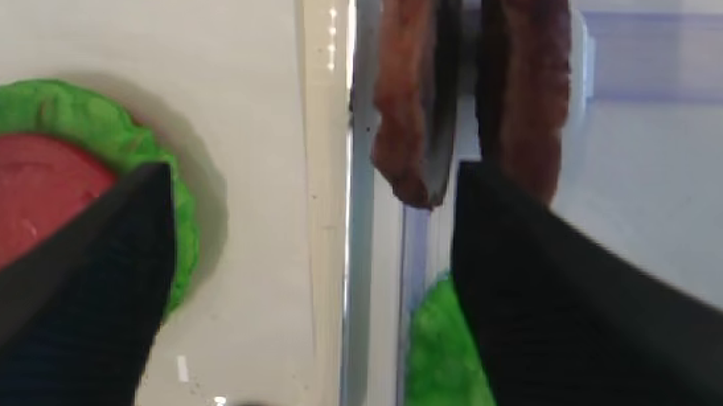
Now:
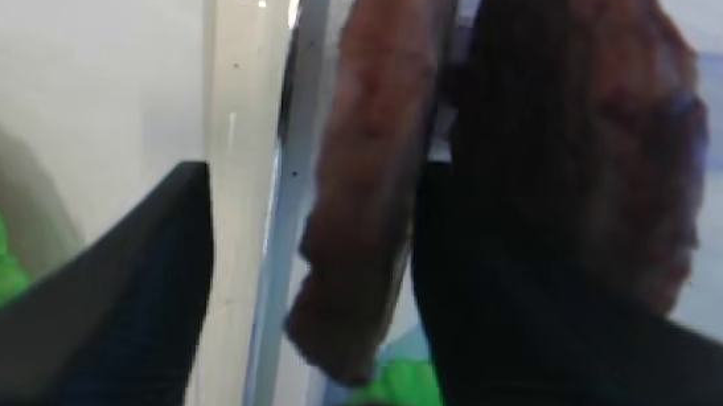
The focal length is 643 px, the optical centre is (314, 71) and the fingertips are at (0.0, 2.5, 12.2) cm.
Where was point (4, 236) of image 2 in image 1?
[177, 171]
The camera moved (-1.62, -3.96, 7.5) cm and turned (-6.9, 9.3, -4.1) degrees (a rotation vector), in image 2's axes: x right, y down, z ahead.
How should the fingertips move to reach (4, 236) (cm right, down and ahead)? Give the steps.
Same point in image 1: (177, 171)
Lens distortion: small
Corrected for the turn = (177, 171) rotated by (6.9, -9.3, 4.1) degrees = (61, 81)
Disparity in y = 81 - 236 = -155 px
Pixels from centre = 81 - 71 = 10 px
Depth = (focal length * move down - pixels from centre * move ahead) / disparity = (643 * (-3.96) - 10 * 7.5) / (-155) = (-2546.28 - 75) / (-155) = -2621.28 / (-155) = 16.9 cm
Right of the camera ~ -8.0 cm
Down from the camera ~ 4.3 cm
From the fingertips = (right, down, depth) - fingertips = (-8.0, 4.3, 16.9) - (0.0, 2.5, 12.2) = (-8.0, 1.8, 4.7) cm
Between the fingers? no
